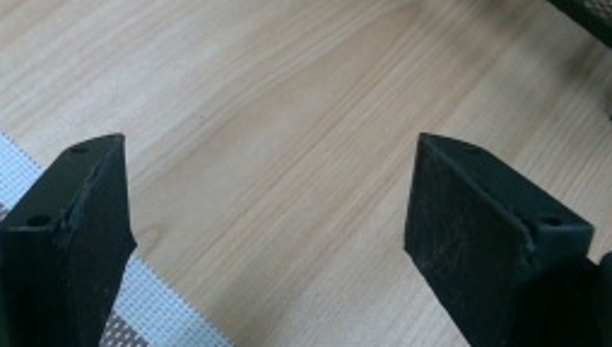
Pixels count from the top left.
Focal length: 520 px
**Question:** How distant is the surface at (244, 203) from the surface at (478, 169)? A rough figure will do.
**Answer:** The surface at (478, 169) and the surface at (244, 203) sit about 3 in from each other.

**Question:** If you measured from the camera, would the surface at (352, 268) or the surface at (574, 75) be closer?
**Answer:** In the depth comparison of the surface at (352, 268) and the surface at (574, 75), the closer one is the surface at (352, 268).

**Question:** The surface at (478, 169) — depth? A rough figure will do.
**Answer:** The distance between the camera and the surface at (478, 169) comes out to 4 in.

**Question:** Assess if the surface at (324, 112) is at a larger distance from the camera than the surface at (244, 203). Answer yes or no.
**Answer:** yes

**Question:** distance camera the surface at (186, 73)
A rough figure will do.
**Answer:** The camera is separated from the surface at (186, 73) by 7 in.

**Question:** How far from the surface at (384, 237) is the surface at (324, 112)? A rough figure will do.
**Answer:** In the real scene, the surface at (324, 112) and the surface at (384, 237) are separated by 2 in, point to point.

**Question:** Can you tell how far the surface at (384, 237) is from the camera? A rough figure will do.
**Answer:** Relative to the camera, the surface at (384, 237) sits at a depth of 7 in.

**Question:** Now find how far the surface at (186, 73) is from the surface at (352, 268). A rough figure will do.
**Answer:** Going straight from the surface at (352, 268) to the surface at (186, 73) covers 3 in.

